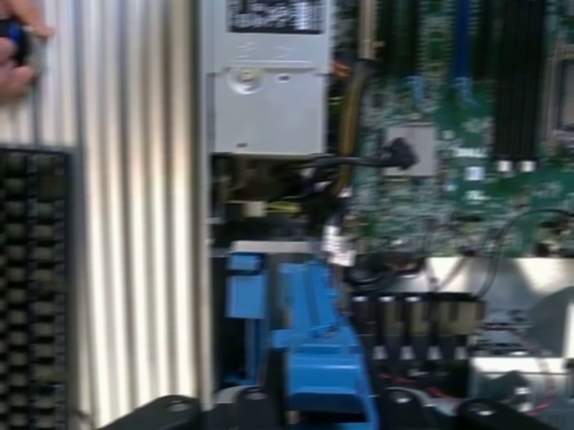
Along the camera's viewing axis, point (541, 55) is 0.40 meters out.
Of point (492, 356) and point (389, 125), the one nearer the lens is point (492, 356).
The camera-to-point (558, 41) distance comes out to 0.40 meters.
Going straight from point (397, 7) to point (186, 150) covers 0.22 meters.
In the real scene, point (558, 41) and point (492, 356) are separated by 0.27 meters, point to point.
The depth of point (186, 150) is 0.42 meters.
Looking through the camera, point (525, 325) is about 0.41 meters away.
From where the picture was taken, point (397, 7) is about 0.39 meters away.
